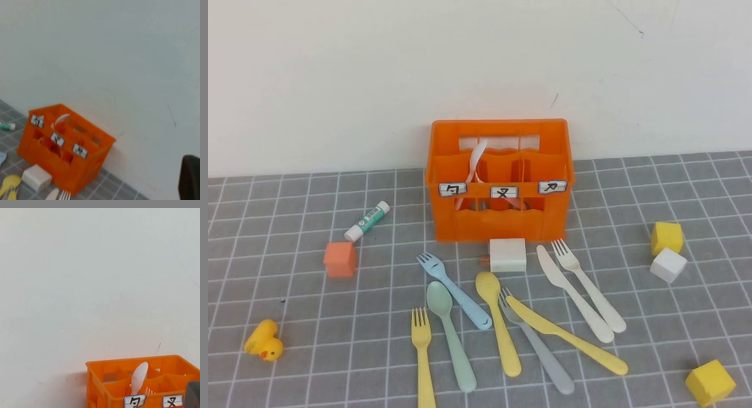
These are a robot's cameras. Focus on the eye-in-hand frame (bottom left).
Less than 1.4 metres between the lens and the surface at column 87, row 362? True or false? Answer: True
By what amount is the surface at column 16, row 355 deeper than the surface at column 150, row 395? Answer: 0.086 metres
How far away from the viewer does the surface at column 196, row 235 sit? Answer: 0.686 metres
I'd like the distance from the camera to the surface at column 13, row 366. Answer: 0.619 metres
Work out whether the surface at column 103, row 379 or the surface at column 12, row 257 is the more distant one. Answer: The surface at column 103, row 379
